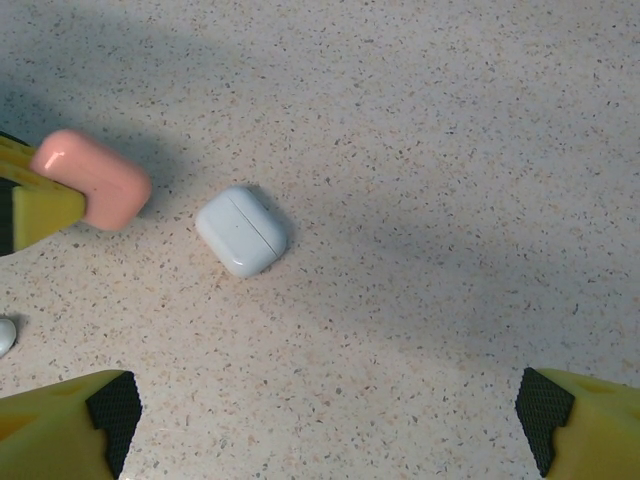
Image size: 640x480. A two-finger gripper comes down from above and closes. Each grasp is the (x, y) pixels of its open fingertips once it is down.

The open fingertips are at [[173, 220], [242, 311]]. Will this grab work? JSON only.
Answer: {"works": false, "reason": "slips"}

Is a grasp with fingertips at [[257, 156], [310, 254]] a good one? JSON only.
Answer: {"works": false, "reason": "slips"}

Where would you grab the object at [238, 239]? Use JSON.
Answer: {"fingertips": [[203, 265], [281, 205]]}

